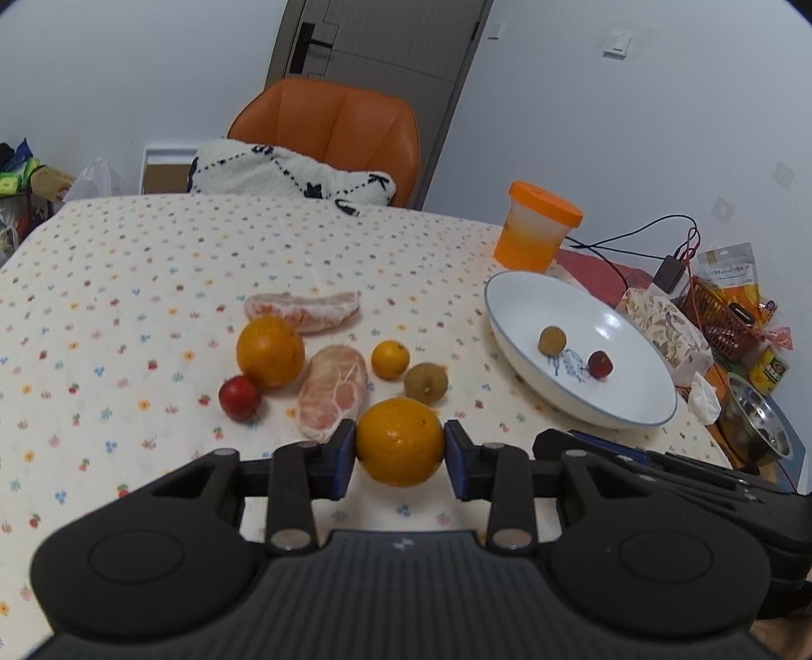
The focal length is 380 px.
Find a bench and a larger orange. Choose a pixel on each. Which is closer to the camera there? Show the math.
Bench: at (127, 284), depth ~ 24.1 cm
Larger orange: at (400, 440), depth ~ 12.9 cm
Comparison: 12.9 < 24.1
Closer to the camera: larger orange
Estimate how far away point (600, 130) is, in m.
0.908
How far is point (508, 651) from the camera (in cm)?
3.5
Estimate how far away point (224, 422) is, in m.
0.185
